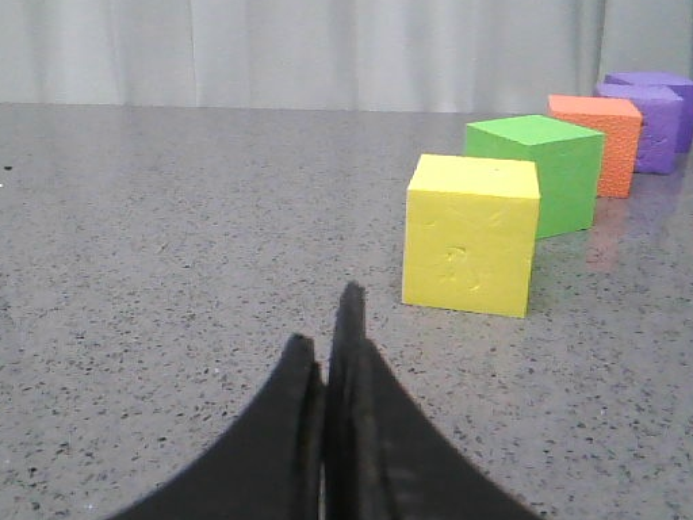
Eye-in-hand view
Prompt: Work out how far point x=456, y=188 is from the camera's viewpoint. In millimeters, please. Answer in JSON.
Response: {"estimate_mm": 306}

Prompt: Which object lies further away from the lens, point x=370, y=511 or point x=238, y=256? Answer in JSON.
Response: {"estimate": "point x=238, y=256"}

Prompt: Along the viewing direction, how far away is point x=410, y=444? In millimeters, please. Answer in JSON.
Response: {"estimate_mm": 83}

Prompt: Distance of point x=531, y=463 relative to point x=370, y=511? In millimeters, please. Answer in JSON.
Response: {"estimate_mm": 173}

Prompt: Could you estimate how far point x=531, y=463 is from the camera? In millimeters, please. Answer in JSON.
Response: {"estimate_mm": 232}

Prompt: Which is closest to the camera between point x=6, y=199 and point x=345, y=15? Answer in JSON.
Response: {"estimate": "point x=6, y=199"}

